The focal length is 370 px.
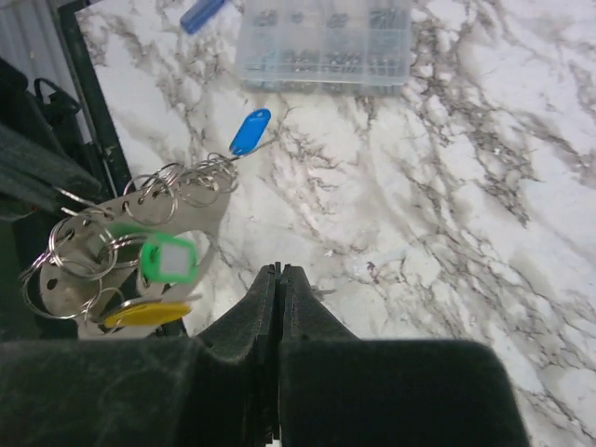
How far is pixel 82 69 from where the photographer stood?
50.0 cm

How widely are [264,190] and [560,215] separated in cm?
32.4

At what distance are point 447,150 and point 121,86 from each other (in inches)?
16.75

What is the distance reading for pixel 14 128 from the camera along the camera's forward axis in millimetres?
149

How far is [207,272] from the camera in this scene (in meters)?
0.406

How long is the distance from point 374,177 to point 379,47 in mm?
149

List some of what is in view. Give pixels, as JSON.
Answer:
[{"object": "green key", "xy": [167, 260]}, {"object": "yellow key", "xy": [147, 316]}, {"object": "blue key", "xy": [249, 130]}]

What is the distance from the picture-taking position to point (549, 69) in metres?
0.432

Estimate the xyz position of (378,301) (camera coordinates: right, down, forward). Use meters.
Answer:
(0.081, 0.078, 0.380)

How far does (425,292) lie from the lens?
378mm

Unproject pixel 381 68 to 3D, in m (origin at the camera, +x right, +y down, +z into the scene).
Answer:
(0.090, -0.177, 0.407)

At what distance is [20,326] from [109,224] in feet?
1.235

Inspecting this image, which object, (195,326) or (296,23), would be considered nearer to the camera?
(195,326)

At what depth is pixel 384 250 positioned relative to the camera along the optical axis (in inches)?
15.49

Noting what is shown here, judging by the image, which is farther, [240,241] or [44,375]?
[240,241]

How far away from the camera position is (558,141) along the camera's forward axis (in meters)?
0.408

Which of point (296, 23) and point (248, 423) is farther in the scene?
point (296, 23)

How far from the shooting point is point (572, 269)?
1.215 ft
